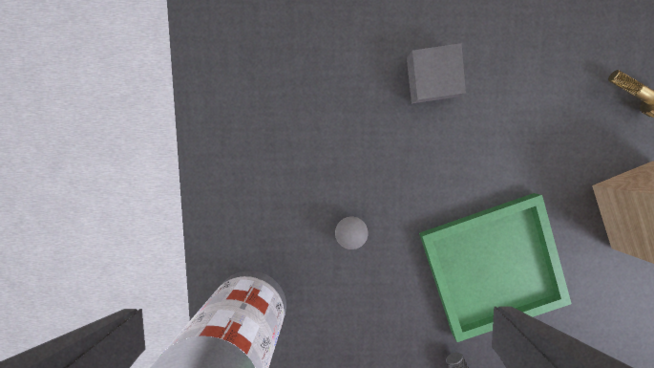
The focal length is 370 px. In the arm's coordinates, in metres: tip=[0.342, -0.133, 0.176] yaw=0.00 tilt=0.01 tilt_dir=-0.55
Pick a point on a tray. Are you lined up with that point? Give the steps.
Tray: pixel (495, 265)
Going straight down, the gripper lands at: (329, 215)
Error right in the image ~ 0.143 m
Error up in the image ~ -0.043 m
Image right, in the arm's axes = (cos(yaw), sin(yaw)) = (cos(0.00), sin(0.00)) = (1.000, 0.000)
Image up, in the arm's axes = (-sin(yaw), cos(yaw)) = (0.000, 1.000)
Move = error right * image right + error up * image up = 0.143 * (1.000, 0.000) + (-0.043) * (0.000, 1.000) = (0.143, -0.043) m
Goal = tip + move = (0.342, -0.133) + (0.143, -0.043) = (0.485, -0.176) m
Distance to move = sqrt(0.143**2 + (-0.043)**2) = 0.149 m
Lined up (within 0.02 m)? 0.149 >= 0.02, so no
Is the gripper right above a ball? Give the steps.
Ball: pixel (351, 232)
Going straight down, the gripper lands at: (329, 215)
Error right in the image ~ 0.017 m
Error up in the image ~ -0.008 m
Image right, in the arm's axes = (cos(yaw), sin(yaw)) = (cos(0.00), sin(0.00)) = (1.000, 0.000)
Image up, in the arm's axes = (-sin(yaw), cos(yaw)) = (0.000, 1.000)
Move = error right * image right + error up * image up = 0.017 * (1.000, 0.000) + (-0.008) * (0.000, 1.000) = (0.017, -0.008) m
Goal = tip + move = (0.342, -0.133) + (0.017, -0.008) = (0.359, -0.141) m
Distance to move = sqrt(0.017**2 + (-0.008)**2) = 0.019 m
Lined up (within 0.02 m)? 0.019 < 0.02, so yes
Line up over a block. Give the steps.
Block: pixel (436, 73)
Going straight down, the gripper lands at: (329, 215)
Error right in the image ~ 0.080 m
Error up in the image ~ 0.112 m
Image right, in the arm's axes = (cos(yaw), sin(yaw)) = (cos(0.00), sin(0.00)) = (1.000, 0.000)
Image up, in the arm's axes = (-sin(yaw), cos(yaw)) = (0.000, 1.000)
Move = error right * image right + error up * image up = 0.080 * (1.000, 0.000) + 0.112 * (0.000, 1.000) = (0.080, 0.112) m
Goal = tip + move = (0.342, -0.133) + (0.080, 0.112) = (0.422, -0.021) m
Distance to move = sqrt(0.080**2 + 0.112**2) = 0.138 m
Lined up before moving (within 0.02 m)? 0.138 >= 0.02, so no
